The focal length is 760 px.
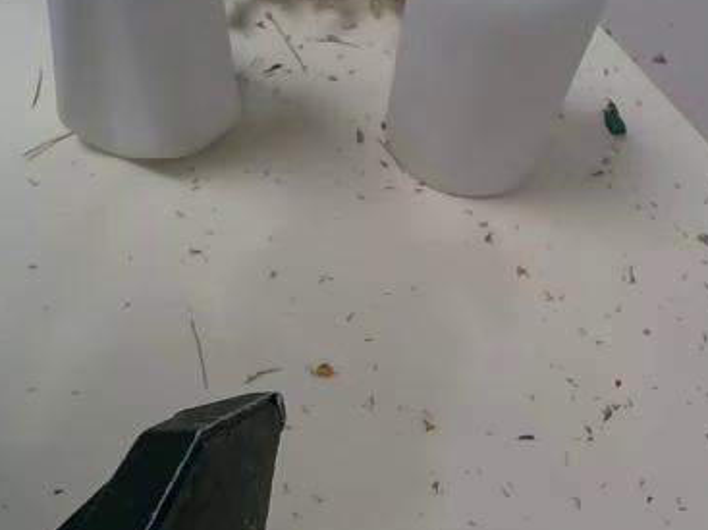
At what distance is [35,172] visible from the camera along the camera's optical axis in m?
0.33

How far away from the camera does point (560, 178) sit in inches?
14.86

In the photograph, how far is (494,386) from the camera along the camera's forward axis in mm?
300

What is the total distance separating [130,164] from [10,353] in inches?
3.88

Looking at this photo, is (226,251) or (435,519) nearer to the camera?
(435,519)

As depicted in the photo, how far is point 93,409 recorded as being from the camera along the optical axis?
27.2 centimetres

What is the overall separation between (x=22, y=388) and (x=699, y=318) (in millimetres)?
279

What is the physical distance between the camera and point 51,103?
0.36 meters

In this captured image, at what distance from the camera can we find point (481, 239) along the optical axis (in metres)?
0.35

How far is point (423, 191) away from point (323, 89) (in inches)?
2.99

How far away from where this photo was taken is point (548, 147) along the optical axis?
390 mm

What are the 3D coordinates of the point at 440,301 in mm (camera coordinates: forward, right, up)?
(322, 37, -15)

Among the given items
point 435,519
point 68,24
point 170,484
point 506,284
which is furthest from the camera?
point 506,284

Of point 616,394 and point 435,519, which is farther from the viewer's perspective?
point 616,394

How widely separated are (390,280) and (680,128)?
205 mm

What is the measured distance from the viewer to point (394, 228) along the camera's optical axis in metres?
0.34

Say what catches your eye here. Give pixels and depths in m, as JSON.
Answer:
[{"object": "tiny green fragment", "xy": [612, 120], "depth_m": 0.405}]

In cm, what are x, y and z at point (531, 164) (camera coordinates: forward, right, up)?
(35.5, 8.3, 4.7)
